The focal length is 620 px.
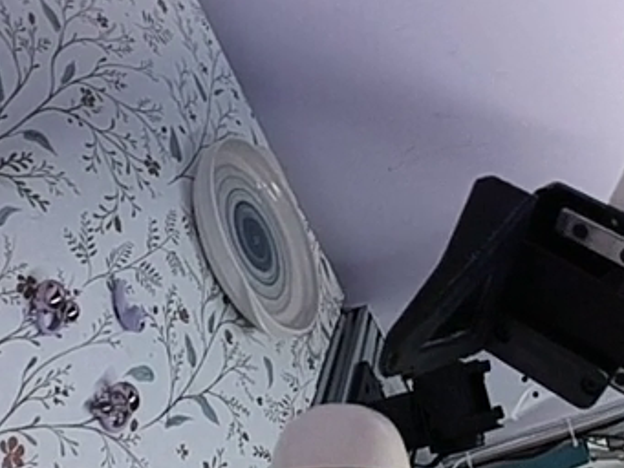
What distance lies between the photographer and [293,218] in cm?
63.5

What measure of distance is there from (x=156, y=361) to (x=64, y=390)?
0.088 metres

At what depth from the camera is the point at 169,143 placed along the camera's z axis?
49.7cm

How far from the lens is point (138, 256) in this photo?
402 mm

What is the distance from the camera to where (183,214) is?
1.568ft

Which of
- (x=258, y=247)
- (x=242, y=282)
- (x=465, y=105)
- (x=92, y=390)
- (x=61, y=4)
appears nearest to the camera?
(x=92, y=390)

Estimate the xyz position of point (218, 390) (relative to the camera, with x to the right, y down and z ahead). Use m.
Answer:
(-0.066, 0.110, 0.429)

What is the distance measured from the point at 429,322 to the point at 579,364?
0.074 metres

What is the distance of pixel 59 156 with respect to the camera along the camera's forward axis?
1.178 ft

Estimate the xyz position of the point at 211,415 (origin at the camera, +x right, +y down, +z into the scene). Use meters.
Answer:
(-0.069, 0.124, 0.409)

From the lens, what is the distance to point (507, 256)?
0.208m

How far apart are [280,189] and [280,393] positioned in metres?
0.213

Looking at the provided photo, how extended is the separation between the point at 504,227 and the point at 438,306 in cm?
3.9

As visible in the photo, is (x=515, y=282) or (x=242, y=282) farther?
(x=242, y=282)

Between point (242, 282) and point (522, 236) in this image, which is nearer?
point (522, 236)

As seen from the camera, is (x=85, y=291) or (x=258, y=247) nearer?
(x=85, y=291)

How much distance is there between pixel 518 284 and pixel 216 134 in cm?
41.9

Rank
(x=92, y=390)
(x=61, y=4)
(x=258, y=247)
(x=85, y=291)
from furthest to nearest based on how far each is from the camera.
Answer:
(x=258, y=247) > (x=61, y=4) > (x=85, y=291) > (x=92, y=390)

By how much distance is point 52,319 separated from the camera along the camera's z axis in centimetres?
30.7

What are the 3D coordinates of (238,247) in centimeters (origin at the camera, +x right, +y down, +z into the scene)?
(-6.1, 1.1, 51.8)

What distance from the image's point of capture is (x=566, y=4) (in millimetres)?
633

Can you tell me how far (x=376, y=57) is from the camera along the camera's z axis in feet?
2.288

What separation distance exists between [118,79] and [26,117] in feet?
0.407
